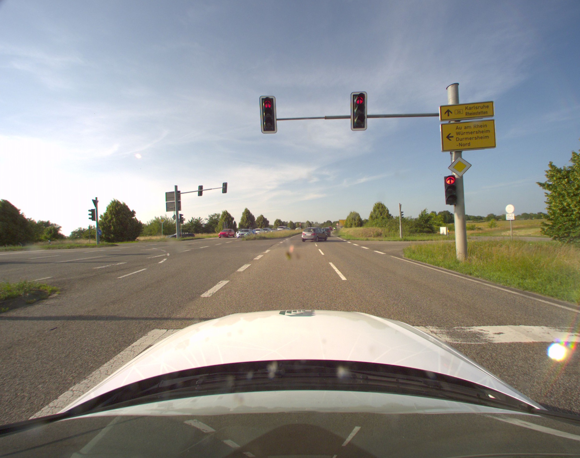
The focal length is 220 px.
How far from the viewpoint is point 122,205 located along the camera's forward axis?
40.4 meters

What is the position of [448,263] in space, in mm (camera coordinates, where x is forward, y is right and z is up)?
(8047, 5731, -1328)

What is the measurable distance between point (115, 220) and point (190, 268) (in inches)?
1548

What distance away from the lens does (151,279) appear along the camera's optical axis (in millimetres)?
6631

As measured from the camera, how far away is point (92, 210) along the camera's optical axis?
21.0m

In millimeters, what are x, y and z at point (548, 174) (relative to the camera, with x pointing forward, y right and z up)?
(11735, 13759, 2817)

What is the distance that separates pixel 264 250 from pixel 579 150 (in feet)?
58.0

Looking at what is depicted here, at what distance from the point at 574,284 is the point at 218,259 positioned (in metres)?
11.5

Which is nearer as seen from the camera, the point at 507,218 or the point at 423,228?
the point at 507,218

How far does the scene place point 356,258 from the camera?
34.7 ft

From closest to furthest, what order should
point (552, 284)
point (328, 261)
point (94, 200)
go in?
point (552, 284)
point (328, 261)
point (94, 200)

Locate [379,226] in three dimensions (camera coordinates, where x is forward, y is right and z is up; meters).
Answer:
(31.56, 12.43, 0.15)

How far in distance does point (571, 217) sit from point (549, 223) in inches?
42.9

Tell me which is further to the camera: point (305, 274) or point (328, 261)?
point (328, 261)

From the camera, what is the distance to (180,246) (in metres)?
19.8

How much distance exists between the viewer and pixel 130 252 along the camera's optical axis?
15312mm

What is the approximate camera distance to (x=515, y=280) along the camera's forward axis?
5657mm

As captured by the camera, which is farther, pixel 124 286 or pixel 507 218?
pixel 507 218

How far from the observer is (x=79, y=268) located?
28.5ft

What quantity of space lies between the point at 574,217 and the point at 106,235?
53.1 m

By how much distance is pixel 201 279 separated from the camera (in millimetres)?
6619

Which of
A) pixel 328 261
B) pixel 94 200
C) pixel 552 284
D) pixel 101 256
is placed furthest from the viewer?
pixel 94 200

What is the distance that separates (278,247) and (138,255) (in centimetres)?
904
